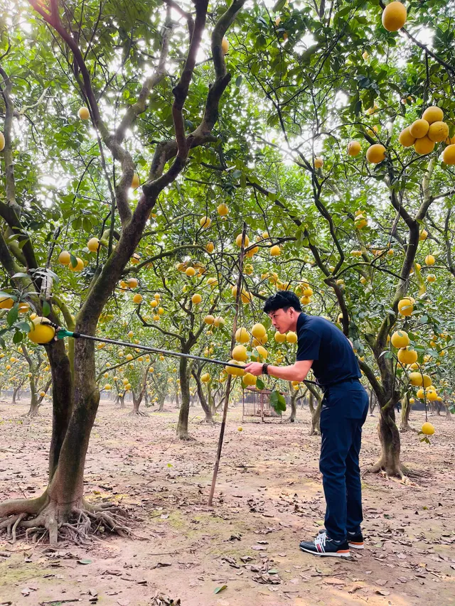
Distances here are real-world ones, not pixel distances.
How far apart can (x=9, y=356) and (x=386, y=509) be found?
15.3 metres

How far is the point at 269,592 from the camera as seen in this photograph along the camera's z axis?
2.21 meters

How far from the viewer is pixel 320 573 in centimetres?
246

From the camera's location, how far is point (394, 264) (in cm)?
677

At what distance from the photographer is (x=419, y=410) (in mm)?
37625

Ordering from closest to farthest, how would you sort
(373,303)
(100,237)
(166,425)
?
(100,237), (373,303), (166,425)

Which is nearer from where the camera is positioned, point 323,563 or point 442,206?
point 323,563

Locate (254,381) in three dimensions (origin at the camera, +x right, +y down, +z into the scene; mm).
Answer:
(204, 584, 2850)

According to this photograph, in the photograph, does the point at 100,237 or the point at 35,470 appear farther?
the point at 35,470

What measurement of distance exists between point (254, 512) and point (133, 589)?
6.32 ft

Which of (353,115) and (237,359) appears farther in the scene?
(353,115)

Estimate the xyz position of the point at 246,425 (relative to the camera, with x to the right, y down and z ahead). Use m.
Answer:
(0.82, 5.32, 16.58)

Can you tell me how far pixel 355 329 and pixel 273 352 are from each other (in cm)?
221

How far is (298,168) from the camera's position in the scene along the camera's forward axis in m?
6.43

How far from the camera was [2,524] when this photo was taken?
295 cm

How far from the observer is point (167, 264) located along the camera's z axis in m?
6.14

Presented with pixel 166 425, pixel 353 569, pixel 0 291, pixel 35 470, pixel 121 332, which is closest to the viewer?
pixel 0 291

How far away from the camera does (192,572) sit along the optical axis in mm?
2447

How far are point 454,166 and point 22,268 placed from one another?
19.8 feet

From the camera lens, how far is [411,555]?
2.92 meters

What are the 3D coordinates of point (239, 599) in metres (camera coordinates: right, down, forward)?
(0.07, 1.64, 2.11)

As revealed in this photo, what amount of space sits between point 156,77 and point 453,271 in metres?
4.81

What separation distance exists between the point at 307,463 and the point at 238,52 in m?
6.62
